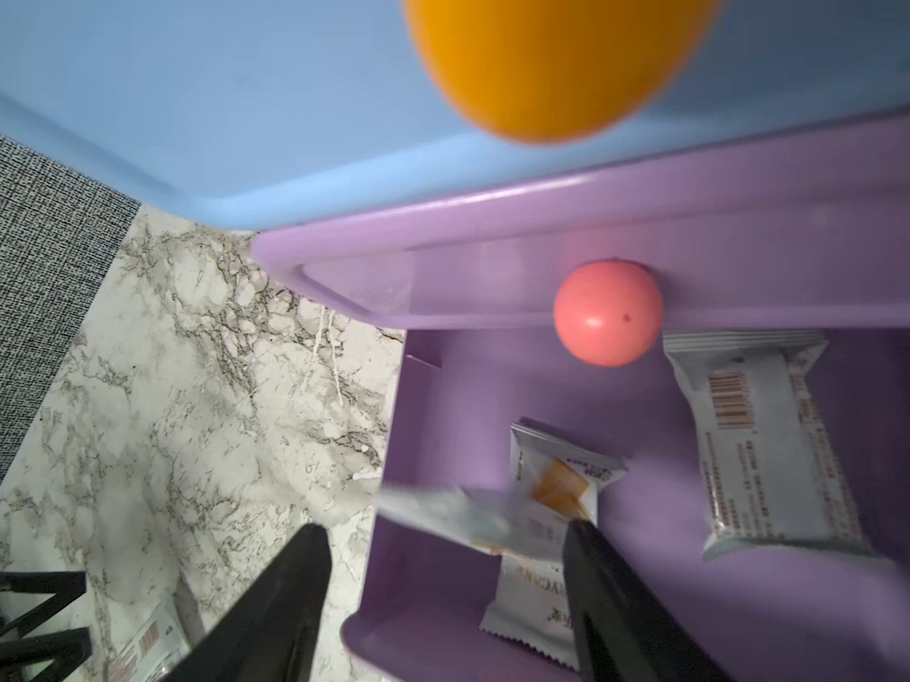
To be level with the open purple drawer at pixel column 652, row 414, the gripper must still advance 8.0 cm.
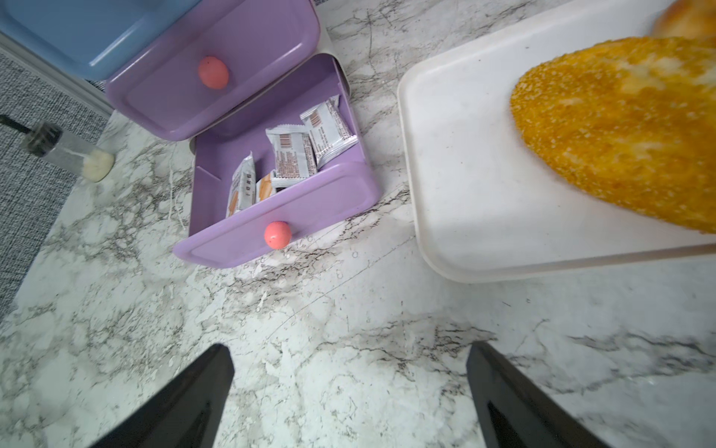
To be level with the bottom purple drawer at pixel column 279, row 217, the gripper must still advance 13.1 cm.
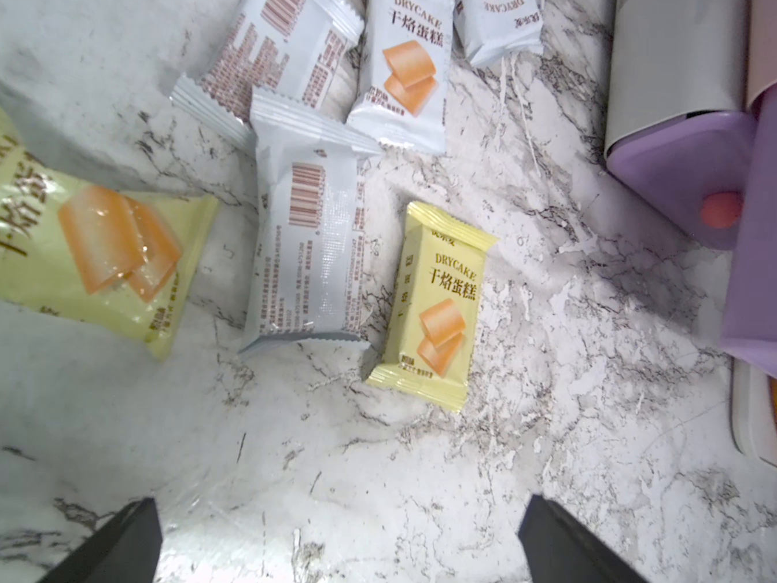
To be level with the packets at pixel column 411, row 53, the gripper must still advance 14.0 cm.
